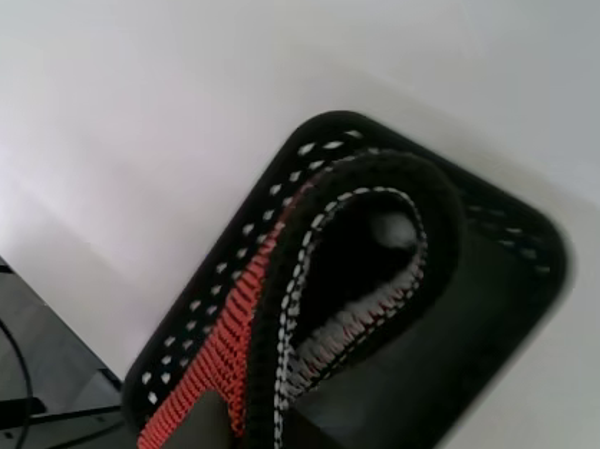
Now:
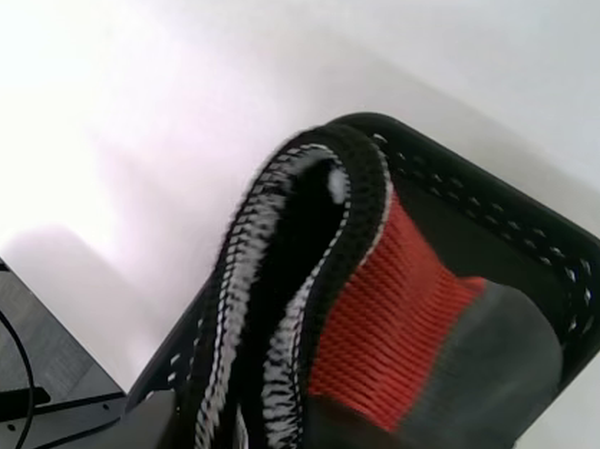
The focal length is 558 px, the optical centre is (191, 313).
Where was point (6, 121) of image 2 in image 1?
[8, 132]
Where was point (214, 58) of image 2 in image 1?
[204, 69]
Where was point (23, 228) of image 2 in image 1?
[24, 232]
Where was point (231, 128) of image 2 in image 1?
[221, 132]
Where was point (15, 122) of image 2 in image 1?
[16, 133]
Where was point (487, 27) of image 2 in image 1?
[452, 36]
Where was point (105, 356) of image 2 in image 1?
[103, 350]
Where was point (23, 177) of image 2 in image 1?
[24, 183]
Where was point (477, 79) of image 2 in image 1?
[445, 82]
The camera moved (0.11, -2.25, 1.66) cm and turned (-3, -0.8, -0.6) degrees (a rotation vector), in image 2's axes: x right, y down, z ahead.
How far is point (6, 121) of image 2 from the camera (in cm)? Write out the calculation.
Same point in image 1: (8, 132)
Lens distortion: small
Corrected for the turn = (8, 132) rotated by (3, 0.8, 0.6) degrees = (15, 98)
Disparity in y = 98 − 121 = -23 px
Pixels from centre = 98 − 313 = -215 px
Depth = (focal length × move down − pixels from centre × move ahead) ÷ disparity = (558 × (-2.25) − (-215) × 1.66) ÷ (-23) = (-1255.5 − (-356.9)) ÷ (-23) = -898.6 ÷ (-23) = 39.1 cm
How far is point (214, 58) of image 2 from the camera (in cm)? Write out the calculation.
Same point in image 1: (204, 69)
Lens distortion: small
Corrected for the turn = (204, 69) rotated by (3, 0.8, 0.6) degrees = (215, 33)
Disparity in y = 33 − 58 = -25 px
Pixels from centre = 33 − 313 = -280 px
Depth = (focal length × move down − pixels from centre × move ahead) ÷ disparity = (558 × (-2.25) − (-280) × 1.66) ÷ (-25) = (-1255.5 − (-464.8)) ÷ (-25) = -790.7 ÷ (-25) = 31.6 cm
